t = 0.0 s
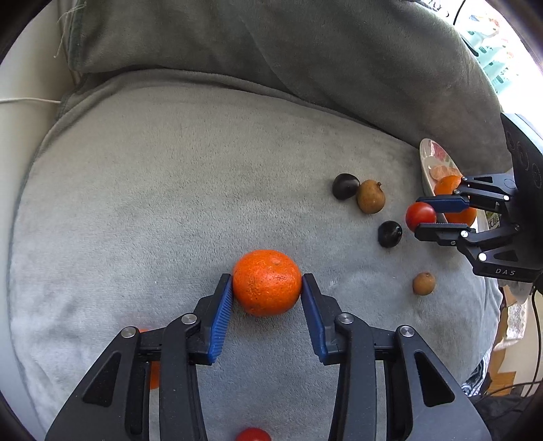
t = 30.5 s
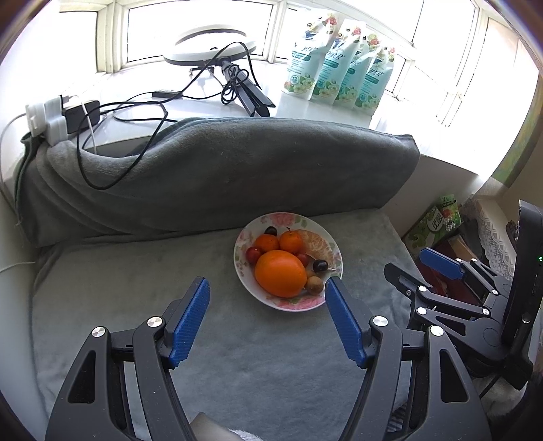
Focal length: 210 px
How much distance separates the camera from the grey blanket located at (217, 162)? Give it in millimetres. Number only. 245
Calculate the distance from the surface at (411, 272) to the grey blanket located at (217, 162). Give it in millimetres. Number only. 442
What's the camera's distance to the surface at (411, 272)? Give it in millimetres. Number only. 375
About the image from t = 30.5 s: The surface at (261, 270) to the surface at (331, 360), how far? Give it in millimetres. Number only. 175
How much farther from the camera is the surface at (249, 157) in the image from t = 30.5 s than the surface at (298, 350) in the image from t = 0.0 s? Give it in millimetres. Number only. 135
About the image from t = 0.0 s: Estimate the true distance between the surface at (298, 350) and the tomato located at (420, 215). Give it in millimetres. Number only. 151
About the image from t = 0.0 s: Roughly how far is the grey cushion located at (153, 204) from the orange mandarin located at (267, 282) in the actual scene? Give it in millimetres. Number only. 95
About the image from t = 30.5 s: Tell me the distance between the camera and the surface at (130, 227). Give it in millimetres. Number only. 298
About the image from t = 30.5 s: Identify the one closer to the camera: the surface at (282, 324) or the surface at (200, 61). surface at (282, 324)
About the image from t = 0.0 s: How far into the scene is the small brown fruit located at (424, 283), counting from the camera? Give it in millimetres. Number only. 154
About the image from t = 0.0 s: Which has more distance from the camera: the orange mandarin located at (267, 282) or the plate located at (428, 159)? plate
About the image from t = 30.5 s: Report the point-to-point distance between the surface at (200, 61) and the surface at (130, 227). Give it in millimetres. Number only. 368
